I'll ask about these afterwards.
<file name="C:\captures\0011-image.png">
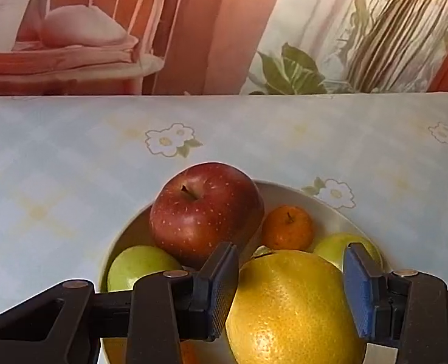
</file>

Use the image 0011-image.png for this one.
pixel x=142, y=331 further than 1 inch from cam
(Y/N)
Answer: Y
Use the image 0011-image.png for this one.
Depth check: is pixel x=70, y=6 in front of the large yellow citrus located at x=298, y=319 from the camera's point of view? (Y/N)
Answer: N
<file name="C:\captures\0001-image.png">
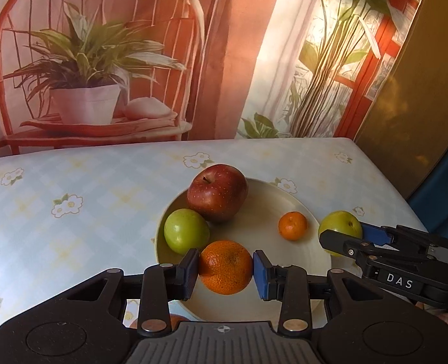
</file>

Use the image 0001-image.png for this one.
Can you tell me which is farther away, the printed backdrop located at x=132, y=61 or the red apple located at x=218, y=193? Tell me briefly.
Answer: The printed backdrop is more distant.
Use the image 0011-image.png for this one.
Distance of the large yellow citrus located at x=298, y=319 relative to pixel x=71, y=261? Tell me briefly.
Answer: That's roughly 7.2 inches.
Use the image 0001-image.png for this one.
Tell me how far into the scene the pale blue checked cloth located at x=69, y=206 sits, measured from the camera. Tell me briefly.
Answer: The camera is 10.2 inches from the pale blue checked cloth located at x=69, y=206.
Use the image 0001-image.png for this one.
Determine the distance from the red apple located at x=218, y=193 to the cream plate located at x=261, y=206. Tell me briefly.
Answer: approx 3.4 inches
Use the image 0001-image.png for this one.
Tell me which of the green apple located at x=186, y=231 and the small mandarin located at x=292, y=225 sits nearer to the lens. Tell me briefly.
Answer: Looks like the green apple.
